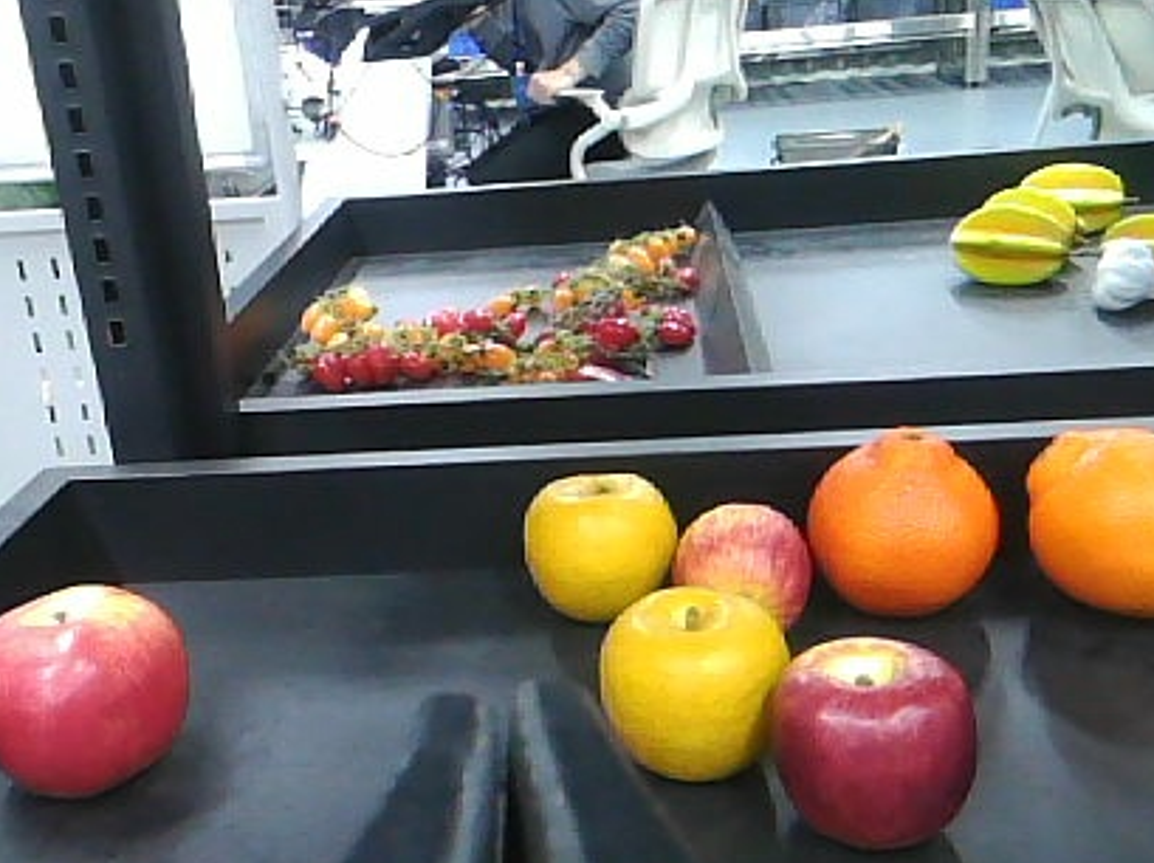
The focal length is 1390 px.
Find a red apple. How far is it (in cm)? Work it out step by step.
Position in the image: (743, 548)
Endpoints: (686, 530), (812, 581)
Span in pixels = sqrt((812 - 686)**2 + (581 - 530)**2) = 136 px
Real span ~ 6.8 cm
Distance from the camera = focal length * real span / span in pixels = 1390 * 6.8 / 136 = 69.5 cm
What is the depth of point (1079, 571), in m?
0.699
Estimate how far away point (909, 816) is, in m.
0.534
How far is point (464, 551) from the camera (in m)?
0.832
